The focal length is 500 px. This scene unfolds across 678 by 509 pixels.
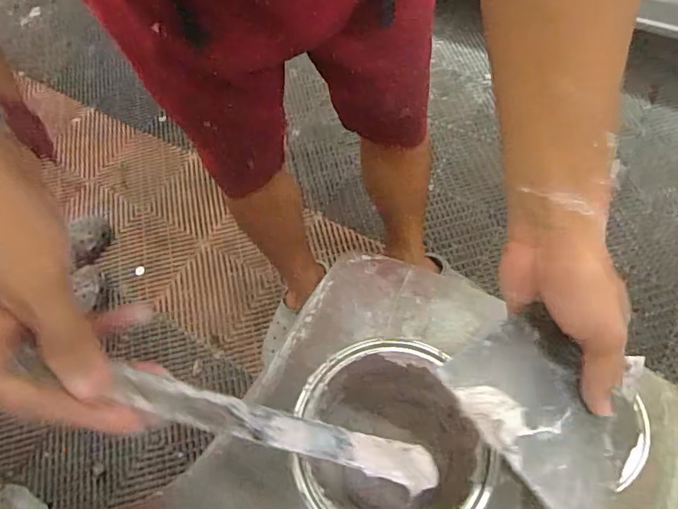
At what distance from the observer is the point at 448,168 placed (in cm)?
128.6

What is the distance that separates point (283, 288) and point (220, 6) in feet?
2.370

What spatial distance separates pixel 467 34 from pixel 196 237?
0.979 m

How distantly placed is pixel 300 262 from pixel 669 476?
0.623 metres

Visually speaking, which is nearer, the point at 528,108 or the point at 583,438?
the point at 528,108

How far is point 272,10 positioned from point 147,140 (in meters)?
0.988

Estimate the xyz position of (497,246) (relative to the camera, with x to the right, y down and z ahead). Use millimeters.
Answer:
(354, -19, 1107)

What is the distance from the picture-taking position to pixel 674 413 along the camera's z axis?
1.781ft

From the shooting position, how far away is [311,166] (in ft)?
4.293

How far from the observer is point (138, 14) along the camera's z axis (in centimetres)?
51.3

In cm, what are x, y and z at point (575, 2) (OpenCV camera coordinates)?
(13.3, -14.1, 27.4)

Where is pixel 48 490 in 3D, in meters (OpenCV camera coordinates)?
(-0.545, 0.441, 0.955)

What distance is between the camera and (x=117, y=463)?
99.1 cm

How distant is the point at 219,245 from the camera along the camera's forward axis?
1.224m

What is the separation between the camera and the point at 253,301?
115.1cm

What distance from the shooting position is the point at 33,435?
101.9cm

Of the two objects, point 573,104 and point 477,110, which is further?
point 477,110

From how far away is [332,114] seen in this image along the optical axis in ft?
4.581

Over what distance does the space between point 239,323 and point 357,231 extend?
35.3 cm

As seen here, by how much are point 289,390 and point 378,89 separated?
39.8 centimetres

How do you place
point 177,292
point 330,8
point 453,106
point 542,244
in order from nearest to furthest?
point 542,244, point 330,8, point 177,292, point 453,106

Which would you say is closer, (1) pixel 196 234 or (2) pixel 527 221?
(2) pixel 527 221

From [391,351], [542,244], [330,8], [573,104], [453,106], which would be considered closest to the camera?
[573,104]
